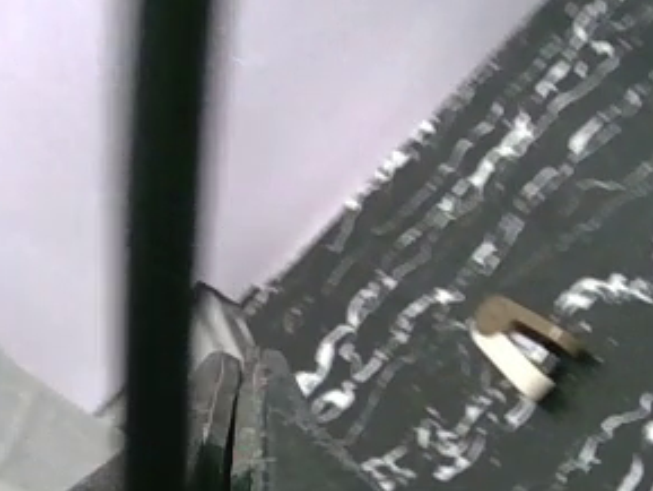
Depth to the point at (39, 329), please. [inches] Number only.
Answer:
32.7
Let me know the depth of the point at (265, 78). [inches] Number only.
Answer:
31.1
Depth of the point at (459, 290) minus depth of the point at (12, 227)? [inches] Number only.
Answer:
-4.9
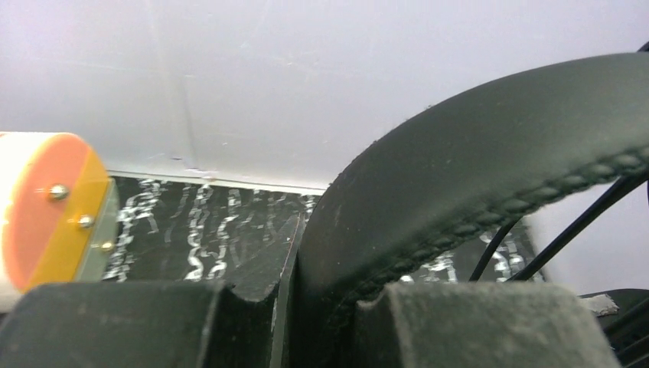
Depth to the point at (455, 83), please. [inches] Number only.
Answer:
21.5
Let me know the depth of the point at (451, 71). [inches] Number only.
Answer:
20.8
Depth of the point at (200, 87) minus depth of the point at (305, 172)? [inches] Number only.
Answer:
-6.3
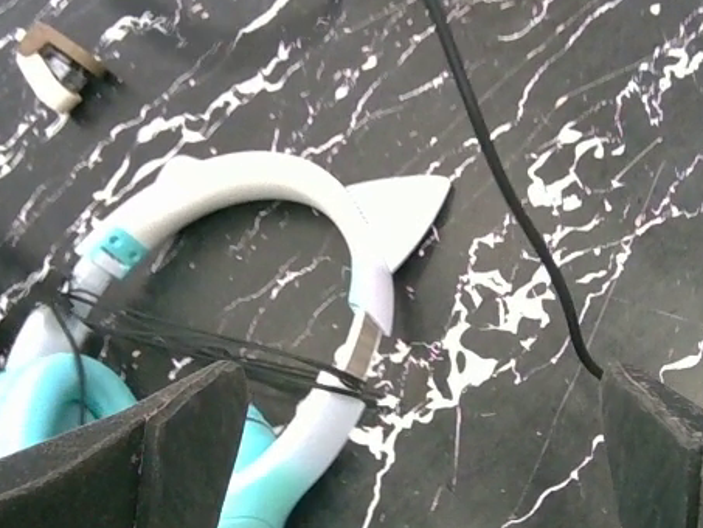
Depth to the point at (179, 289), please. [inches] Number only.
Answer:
14.4
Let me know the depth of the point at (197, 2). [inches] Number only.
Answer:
18.2
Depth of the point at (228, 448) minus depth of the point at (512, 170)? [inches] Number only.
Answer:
-6.6
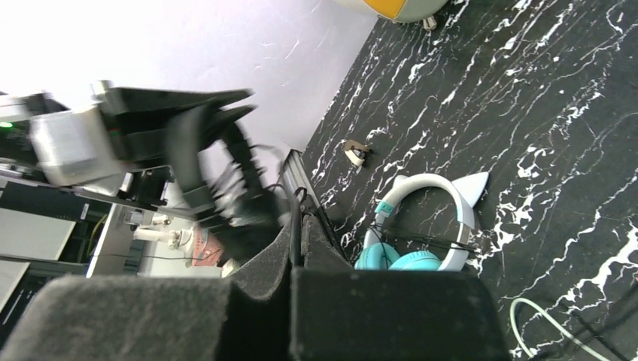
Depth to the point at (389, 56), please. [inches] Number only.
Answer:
28.2
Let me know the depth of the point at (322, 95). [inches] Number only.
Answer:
36.9
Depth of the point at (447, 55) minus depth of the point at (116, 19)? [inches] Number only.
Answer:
-6.0
